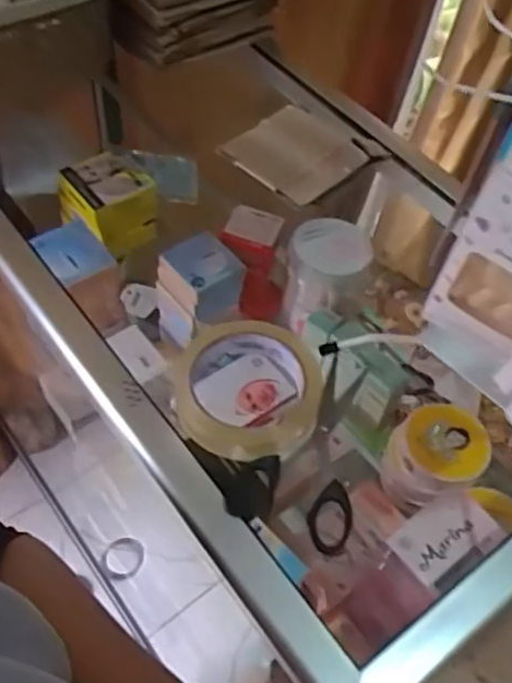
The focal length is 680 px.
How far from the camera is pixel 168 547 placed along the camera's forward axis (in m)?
1.43

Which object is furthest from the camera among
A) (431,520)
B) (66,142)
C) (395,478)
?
(66,142)

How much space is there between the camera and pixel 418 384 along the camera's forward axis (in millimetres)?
755

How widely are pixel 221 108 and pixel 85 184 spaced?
0.704 ft

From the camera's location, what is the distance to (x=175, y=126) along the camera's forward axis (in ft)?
3.15

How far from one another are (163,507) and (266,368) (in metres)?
0.80

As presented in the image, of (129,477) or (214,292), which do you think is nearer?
(214,292)

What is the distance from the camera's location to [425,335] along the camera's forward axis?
481 mm

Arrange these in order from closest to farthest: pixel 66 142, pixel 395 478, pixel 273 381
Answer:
1. pixel 395 478
2. pixel 273 381
3. pixel 66 142

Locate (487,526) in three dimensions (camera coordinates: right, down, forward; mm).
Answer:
(169, 135, 496)

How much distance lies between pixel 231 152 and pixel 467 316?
0.28 m

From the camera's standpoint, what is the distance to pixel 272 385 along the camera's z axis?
28.66 inches

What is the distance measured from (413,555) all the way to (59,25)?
0.54m

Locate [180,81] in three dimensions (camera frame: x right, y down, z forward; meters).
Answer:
(-0.097, -0.336, 0.891)

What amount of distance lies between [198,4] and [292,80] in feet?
0.39

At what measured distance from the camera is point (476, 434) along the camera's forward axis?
636 mm

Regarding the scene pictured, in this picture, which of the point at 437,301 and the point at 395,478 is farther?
the point at 395,478

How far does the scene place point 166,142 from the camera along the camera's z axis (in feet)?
3.25

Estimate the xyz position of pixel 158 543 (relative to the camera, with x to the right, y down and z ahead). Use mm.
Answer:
(-205, 427, 1433)

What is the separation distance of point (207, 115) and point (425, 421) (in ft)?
1.68

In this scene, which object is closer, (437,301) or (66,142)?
(437,301)

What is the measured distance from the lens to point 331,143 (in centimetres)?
60.5

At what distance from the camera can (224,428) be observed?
0.45 meters
